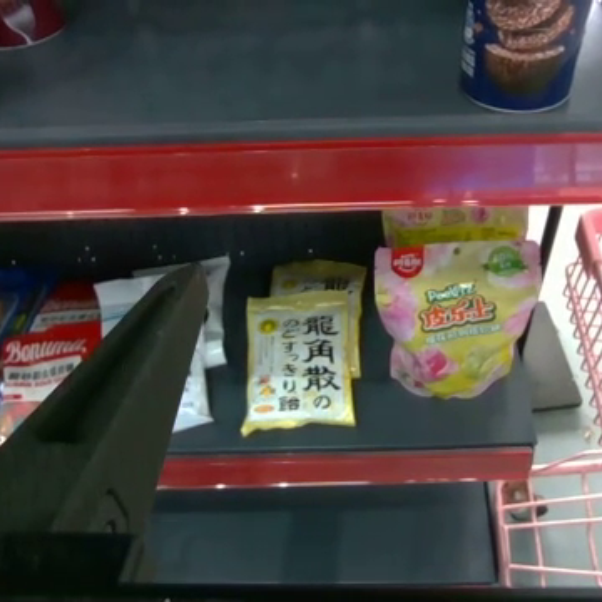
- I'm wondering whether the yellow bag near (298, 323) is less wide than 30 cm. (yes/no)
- Yes
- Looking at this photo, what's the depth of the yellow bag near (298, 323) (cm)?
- Estimated at 70.9 cm.
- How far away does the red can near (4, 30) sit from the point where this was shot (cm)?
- It's roughly 37.4 cm from the lens.
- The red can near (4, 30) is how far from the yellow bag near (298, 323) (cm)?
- Estimated: 42.9 cm.
